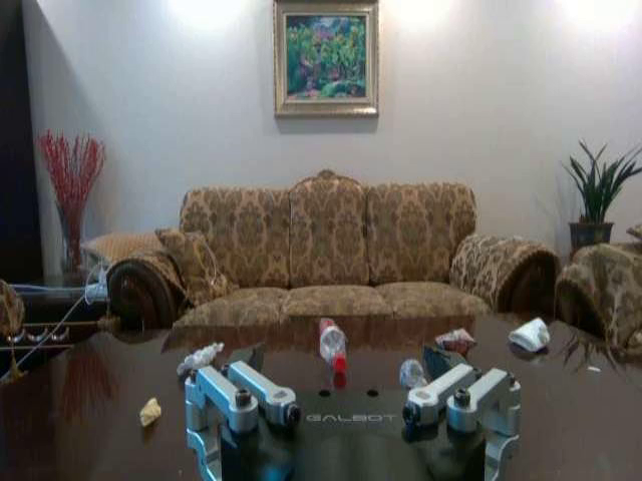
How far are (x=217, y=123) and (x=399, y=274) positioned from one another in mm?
1599

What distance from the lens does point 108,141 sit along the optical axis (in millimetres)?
2446

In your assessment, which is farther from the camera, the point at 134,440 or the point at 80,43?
the point at 80,43

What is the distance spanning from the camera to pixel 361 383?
30.54 inches

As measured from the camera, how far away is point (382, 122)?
2.530 metres

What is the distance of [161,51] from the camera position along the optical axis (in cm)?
243.4

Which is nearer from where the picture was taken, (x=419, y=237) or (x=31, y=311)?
(x=31, y=311)

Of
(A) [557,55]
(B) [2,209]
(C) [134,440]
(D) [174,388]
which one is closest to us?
(C) [134,440]

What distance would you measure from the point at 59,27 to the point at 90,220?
1094 mm

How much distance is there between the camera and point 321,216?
2240mm

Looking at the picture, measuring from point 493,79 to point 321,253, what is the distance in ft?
5.612

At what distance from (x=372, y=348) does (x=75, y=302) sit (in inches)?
62.48

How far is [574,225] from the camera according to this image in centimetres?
240.3

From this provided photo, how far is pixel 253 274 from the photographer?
2.153 metres

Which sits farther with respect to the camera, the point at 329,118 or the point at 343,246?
the point at 329,118

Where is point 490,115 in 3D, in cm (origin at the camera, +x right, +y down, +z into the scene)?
(131.7, -76.3, 253.3)

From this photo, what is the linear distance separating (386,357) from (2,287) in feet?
4.671

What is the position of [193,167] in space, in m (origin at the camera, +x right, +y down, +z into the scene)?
(-0.996, -0.444, 2.483)

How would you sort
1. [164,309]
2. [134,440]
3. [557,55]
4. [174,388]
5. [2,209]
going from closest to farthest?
[134,440], [174,388], [164,309], [2,209], [557,55]

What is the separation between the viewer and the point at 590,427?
596 mm

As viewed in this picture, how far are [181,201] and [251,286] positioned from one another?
0.831m

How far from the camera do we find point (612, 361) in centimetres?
85.6

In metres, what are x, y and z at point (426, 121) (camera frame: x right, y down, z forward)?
(0.815, -0.725, 2.532)
